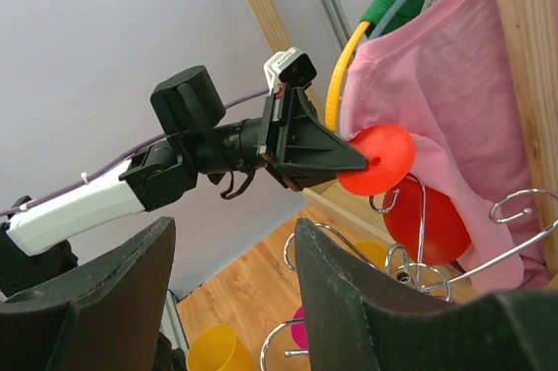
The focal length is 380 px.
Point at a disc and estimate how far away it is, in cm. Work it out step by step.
Pixel: (388, 147)
Endpoints: (346, 189), (406, 130)
Size in the image = sqrt((406 - 346)^2 + (189 - 130)^2) = 84 px
True size: about 7.7 cm
Depth = focal length * true size / size in the image = 380 * 7.7 / 84 = 34.8 cm
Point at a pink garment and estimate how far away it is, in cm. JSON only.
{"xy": [434, 77], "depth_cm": 36.1}
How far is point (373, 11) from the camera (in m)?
0.34
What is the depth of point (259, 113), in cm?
93.1
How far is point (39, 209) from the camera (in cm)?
48.1
